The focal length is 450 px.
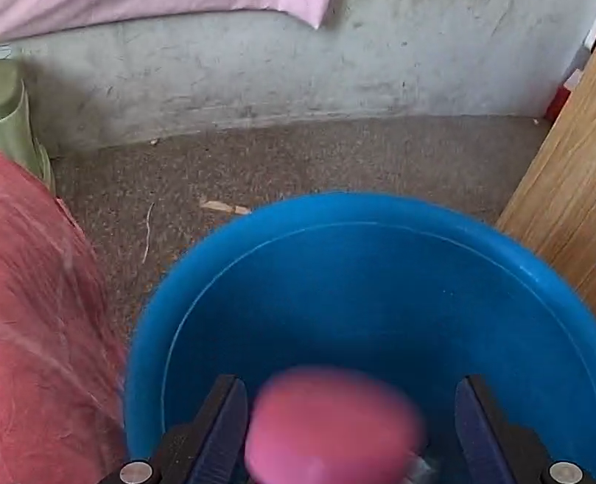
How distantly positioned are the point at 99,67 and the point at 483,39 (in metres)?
1.13

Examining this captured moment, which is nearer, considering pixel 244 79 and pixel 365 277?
pixel 365 277

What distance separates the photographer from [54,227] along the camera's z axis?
25.3 centimetres

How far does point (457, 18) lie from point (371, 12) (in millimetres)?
308

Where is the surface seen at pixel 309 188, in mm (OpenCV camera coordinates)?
(27, -126, 1052)

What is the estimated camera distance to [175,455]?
81 mm

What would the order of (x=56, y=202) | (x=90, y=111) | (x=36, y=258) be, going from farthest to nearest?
(x=90, y=111), (x=56, y=202), (x=36, y=258)

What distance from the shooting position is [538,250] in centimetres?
56.7

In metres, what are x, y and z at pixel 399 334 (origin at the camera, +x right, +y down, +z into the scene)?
(0.077, 0.071, 0.335)

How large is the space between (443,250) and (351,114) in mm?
1085

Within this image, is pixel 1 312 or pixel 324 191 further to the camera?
pixel 324 191

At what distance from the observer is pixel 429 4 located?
3.621 ft

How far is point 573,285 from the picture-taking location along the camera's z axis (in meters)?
0.52

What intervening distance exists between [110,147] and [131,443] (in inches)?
39.30

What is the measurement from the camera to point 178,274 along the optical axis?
0.23 metres

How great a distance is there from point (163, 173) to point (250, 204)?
0.22 m

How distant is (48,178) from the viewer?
77.8cm

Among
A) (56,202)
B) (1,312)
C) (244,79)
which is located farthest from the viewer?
(244,79)

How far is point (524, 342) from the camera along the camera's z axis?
26.8 cm

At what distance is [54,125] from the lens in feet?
2.97

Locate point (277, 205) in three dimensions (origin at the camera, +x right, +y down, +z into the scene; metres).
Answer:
(-0.013, -0.022, 0.272)

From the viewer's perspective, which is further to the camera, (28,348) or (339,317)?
(339,317)

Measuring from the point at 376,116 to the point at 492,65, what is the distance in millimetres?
476
